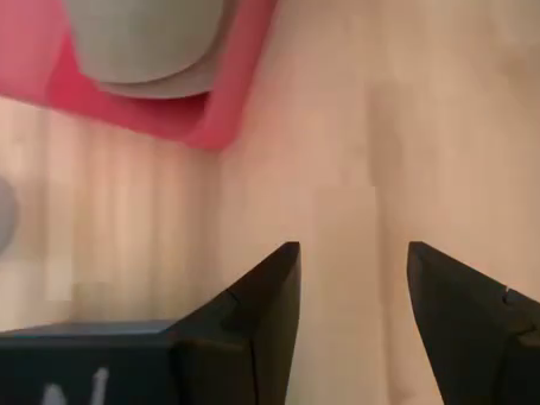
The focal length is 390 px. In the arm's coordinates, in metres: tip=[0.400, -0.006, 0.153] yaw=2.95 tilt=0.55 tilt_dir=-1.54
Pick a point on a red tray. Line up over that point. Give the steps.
Red tray: at (10, 65)
Spot straight below the gripper: (370, 265)
Offset right in the picture ≈ -0.270 m
Offset up in the picture ≈ 0.153 m
Picture right, in the arm's axes = (cos(yaw), sin(yaw)) = (cos(2.95), sin(2.95)) = (-0.982, 0.190)
Picture up, in the arm's axes = (-sin(yaw), cos(yaw)) = (-0.190, -0.982)
Move = offset right · picture right + offset up · picture up = -0.270 · (-0.982, 0.190) + 0.153 · (-0.190, -0.982) = (0.236, -0.202) m
Target = tip + move = (0.400, -0.006) + (0.236, -0.202) = (0.636, -0.208) m
Distance to move = √(0.236² + (-0.202)²) = 0.311 m
Already lined up (within 0.02 m)? 0.311 ≥ 0.02, so no
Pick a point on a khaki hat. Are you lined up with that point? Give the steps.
Khaki hat: at (141, 31)
Spot straight below the gripper: (370, 265)
Offset right in the picture ≈ -0.134 m
Offset up in the picture ≈ 0.143 m
Picture right, in the arm's axes = (cos(yaw), sin(yaw)) = (cos(2.95), sin(2.95)) = (-0.982, 0.190)
Picture up, in the arm's axes = (-sin(yaw), cos(yaw)) = (-0.190, -0.982)
Move = offset right · picture right + offset up · picture up = -0.134 · (-0.982, 0.190) + 0.143 · (-0.190, -0.982) = (0.104, -0.166) m
Target = tip + move = (0.400, -0.006) + (0.104, -0.166) = (0.504, -0.172) m
Distance to move = √(0.104² + (-0.166)²) = 0.196 m
Lined up (within 0.02 m)? 0.196 ≥ 0.02, so no
